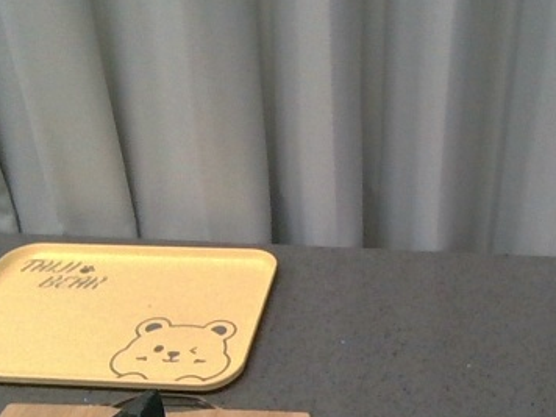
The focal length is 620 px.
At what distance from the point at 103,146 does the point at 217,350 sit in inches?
11.38

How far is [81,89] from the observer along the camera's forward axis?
690 mm

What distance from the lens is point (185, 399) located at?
508 millimetres

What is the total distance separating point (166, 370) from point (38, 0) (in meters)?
0.38

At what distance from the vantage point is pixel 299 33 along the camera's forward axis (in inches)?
25.33

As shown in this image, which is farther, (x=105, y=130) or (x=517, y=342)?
(x=105, y=130)

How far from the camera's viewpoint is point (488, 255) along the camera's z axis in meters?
0.70

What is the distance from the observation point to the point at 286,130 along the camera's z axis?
695 millimetres

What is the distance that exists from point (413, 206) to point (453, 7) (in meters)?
0.22

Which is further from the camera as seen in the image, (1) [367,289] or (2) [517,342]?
(1) [367,289]

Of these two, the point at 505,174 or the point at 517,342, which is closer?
the point at 517,342

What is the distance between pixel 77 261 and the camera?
2.399 feet

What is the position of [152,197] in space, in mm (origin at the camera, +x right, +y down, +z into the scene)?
(-144, -11, 752)

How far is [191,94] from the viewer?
0.67m

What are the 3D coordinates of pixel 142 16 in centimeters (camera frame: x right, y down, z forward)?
(-13.1, -18.9, 65.5)

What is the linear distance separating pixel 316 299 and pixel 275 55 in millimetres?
257

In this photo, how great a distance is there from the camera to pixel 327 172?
690 mm

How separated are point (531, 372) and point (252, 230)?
14.03 inches

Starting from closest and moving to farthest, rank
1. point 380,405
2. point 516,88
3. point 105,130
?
1. point 380,405
2. point 516,88
3. point 105,130

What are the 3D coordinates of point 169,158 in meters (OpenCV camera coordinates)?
(-0.118, -0.054, 0.718)

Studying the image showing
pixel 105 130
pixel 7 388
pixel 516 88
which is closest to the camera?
pixel 7 388

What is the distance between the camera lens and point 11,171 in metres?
0.77

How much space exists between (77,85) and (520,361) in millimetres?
521
